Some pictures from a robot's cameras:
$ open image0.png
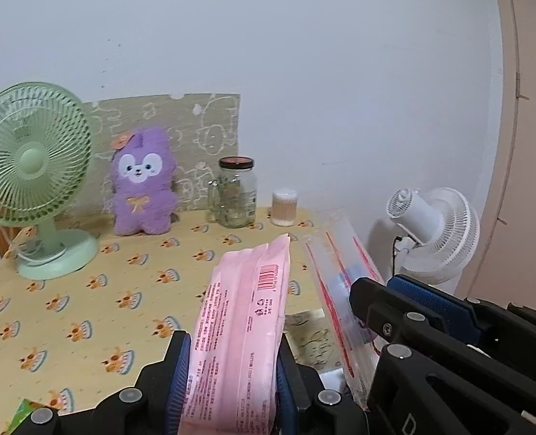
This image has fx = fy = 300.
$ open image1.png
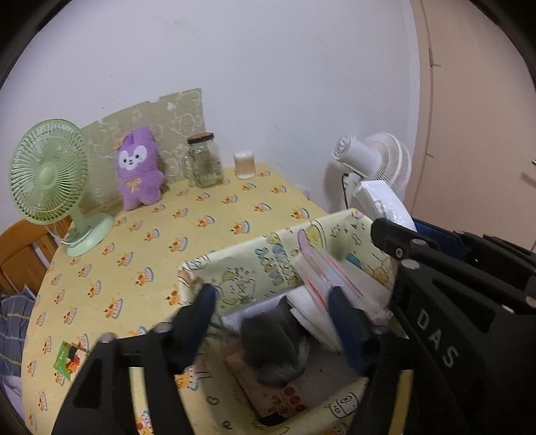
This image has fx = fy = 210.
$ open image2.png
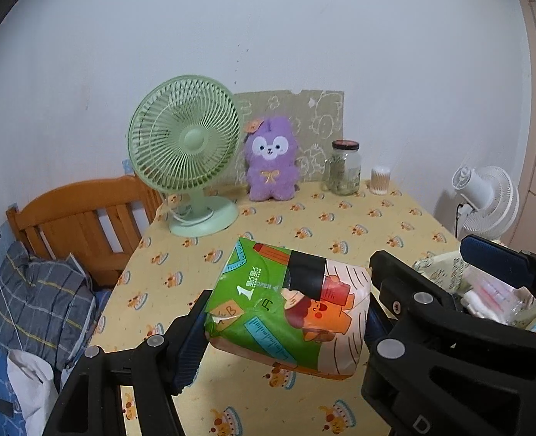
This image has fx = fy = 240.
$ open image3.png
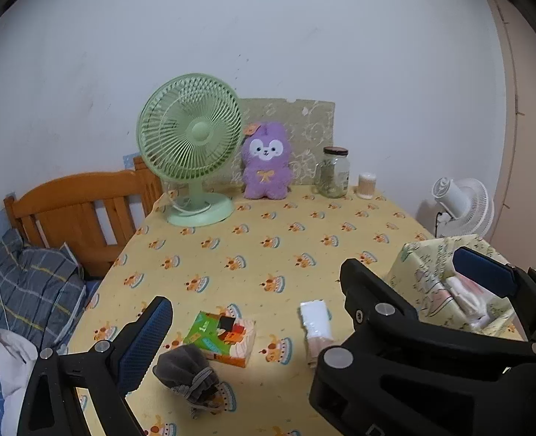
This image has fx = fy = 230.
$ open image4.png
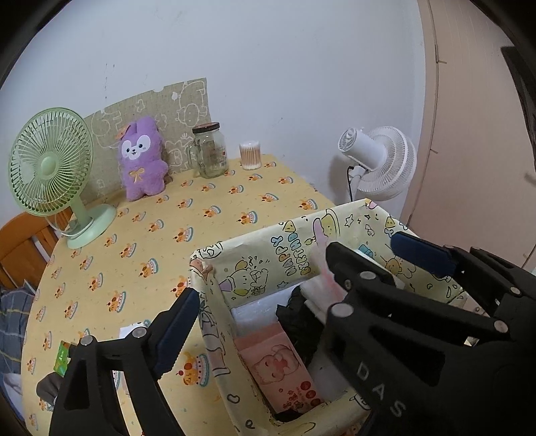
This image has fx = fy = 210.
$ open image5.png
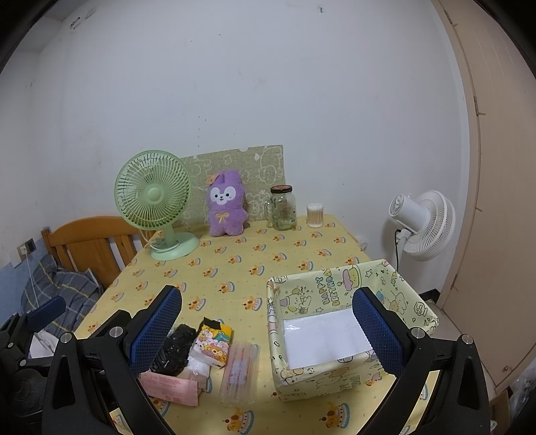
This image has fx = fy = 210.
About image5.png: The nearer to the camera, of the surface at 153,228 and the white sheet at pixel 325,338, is the white sheet at pixel 325,338.
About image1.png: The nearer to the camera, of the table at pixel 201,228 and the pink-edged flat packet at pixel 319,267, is the pink-edged flat packet.
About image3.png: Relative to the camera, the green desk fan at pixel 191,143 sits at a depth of 14.7 in.
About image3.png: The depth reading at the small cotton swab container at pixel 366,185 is 24.7 in.
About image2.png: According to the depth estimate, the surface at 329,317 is 3.5 in from the camera.
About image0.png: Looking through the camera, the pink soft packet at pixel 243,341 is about 3.9 in away.
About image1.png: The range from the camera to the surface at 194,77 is 17.0 in.
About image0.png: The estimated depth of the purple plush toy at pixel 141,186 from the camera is 21.2 in.
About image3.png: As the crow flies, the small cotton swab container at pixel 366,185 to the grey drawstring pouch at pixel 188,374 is 25.1 in.
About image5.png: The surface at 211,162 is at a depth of 27.6 in.
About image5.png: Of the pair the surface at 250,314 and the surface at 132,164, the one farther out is the surface at 132,164.
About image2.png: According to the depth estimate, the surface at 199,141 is 14.5 in from the camera.
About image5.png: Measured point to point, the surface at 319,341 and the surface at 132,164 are 21.5 in apart.
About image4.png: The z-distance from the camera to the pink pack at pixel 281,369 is 5.0 in.
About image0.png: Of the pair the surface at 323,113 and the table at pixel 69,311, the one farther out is the surface at 323,113.
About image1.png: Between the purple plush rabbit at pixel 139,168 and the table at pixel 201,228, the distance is 10.4 in.
